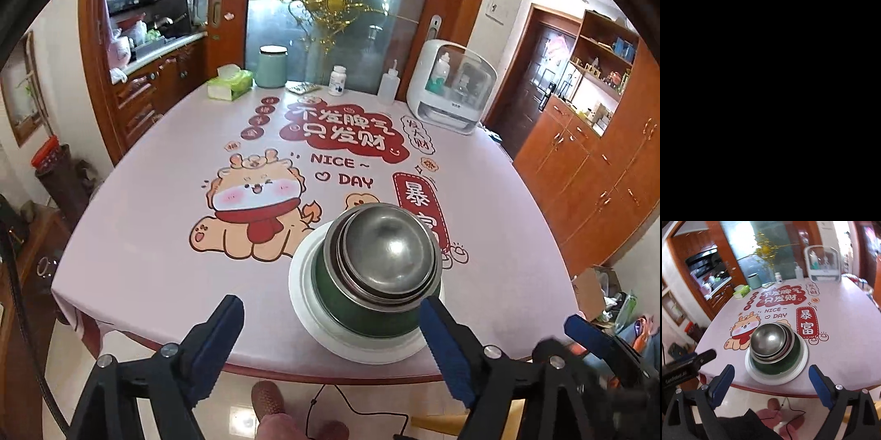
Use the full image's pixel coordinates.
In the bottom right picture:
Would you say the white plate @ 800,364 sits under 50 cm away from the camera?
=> yep
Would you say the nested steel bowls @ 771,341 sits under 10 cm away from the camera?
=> nope
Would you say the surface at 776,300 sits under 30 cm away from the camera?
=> nope
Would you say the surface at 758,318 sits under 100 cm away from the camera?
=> yep
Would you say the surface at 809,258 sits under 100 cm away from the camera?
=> yep
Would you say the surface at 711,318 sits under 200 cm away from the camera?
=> yep
